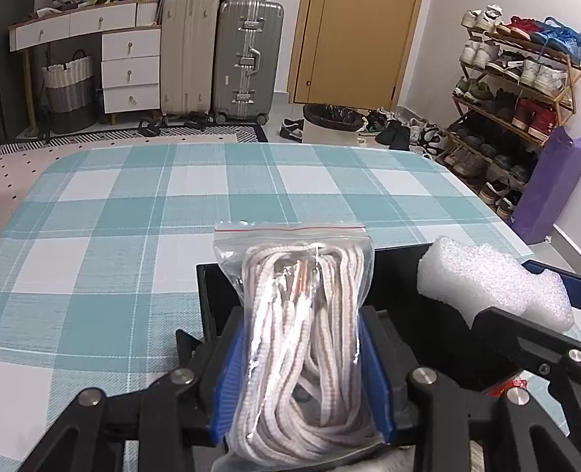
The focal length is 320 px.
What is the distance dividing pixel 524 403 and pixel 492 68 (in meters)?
1.66

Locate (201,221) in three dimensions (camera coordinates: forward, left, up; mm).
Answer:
(333, 95, 15)

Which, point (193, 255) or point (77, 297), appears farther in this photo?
point (193, 255)

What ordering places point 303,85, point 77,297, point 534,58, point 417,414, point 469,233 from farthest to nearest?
point 303,85, point 534,58, point 469,233, point 77,297, point 417,414

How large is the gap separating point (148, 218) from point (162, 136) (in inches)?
56.16

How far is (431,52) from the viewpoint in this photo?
199.2 centimetres

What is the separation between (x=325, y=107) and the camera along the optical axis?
1.30 meters

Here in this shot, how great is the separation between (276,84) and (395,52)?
0.99 meters

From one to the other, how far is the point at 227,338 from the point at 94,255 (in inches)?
9.43

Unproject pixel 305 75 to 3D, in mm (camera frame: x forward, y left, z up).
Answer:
(2148, -104, 1180)

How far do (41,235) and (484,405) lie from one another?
0.39 m

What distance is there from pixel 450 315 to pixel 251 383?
6.81 inches

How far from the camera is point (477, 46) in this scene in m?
1.24

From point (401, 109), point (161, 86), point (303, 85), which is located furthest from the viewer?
point (401, 109)

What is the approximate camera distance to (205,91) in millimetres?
1627

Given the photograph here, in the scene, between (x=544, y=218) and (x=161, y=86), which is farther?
(x=161, y=86)

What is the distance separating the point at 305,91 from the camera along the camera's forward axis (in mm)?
2234

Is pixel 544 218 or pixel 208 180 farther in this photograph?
pixel 544 218

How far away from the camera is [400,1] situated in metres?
1.85

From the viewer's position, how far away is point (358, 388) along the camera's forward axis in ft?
0.34

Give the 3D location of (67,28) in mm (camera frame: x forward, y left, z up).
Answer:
(1137, 1225, 1106)

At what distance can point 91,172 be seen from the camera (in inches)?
15.09

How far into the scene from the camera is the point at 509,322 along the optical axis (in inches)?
4.14
